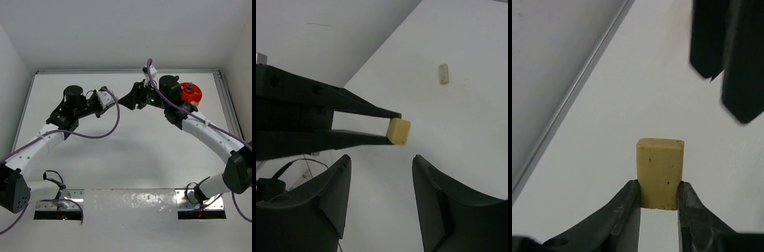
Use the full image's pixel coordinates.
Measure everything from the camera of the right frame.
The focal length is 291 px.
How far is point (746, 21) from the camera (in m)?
0.073
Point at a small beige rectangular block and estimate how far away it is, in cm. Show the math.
Location: (659, 172)
Edge pixels: (656, 208), (660, 139)
Size in the image = √((660 - 656)² + (208 - 139)²) = 69 px
Actual size ≈ 3.4 cm
Distance from the camera = focal length · actual size / size in the image = 291 · 3.4 / 69 = 14.3 cm
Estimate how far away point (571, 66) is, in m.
0.616
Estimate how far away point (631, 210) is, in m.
0.116
